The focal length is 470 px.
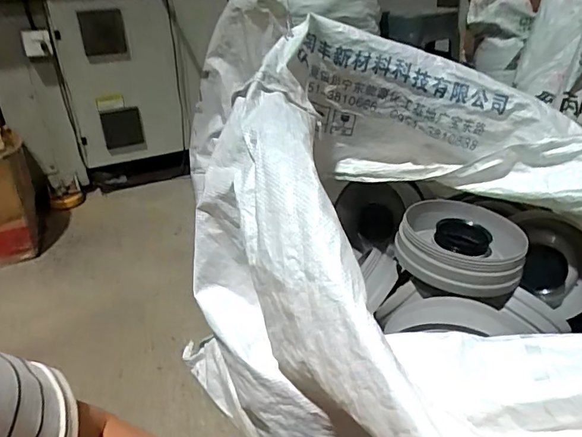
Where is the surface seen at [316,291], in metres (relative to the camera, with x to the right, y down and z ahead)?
(0.021, 0.060, 0.384)

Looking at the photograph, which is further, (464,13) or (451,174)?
(464,13)

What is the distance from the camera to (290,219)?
41.8 cm

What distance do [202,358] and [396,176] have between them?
66.8 centimetres

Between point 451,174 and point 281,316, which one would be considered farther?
point 451,174

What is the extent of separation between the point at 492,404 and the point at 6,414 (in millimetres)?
334

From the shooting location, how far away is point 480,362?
1.297 feet

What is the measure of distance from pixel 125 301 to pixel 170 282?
159 millimetres

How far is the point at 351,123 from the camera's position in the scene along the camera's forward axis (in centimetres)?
70.1

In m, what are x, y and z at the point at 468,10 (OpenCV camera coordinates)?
(0.824, -0.964, 2.172)

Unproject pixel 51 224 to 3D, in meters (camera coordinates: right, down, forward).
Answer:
(-0.953, 0.025, 1.864)

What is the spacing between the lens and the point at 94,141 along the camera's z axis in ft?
6.815

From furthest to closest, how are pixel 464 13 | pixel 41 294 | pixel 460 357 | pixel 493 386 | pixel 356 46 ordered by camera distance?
pixel 464 13, pixel 41 294, pixel 356 46, pixel 460 357, pixel 493 386

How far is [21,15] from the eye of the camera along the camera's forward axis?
1815 mm

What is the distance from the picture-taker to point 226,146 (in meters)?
0.514

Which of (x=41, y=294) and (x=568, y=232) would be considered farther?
(x=41, y=294)

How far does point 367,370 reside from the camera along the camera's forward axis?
0.349 m

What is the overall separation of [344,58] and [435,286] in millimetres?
317

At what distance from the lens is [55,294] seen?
153.6cm

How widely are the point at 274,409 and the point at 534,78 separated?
1577mm

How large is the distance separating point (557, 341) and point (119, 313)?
4.176ft

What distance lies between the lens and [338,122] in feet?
2.310

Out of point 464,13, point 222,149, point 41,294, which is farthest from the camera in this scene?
point 464,13
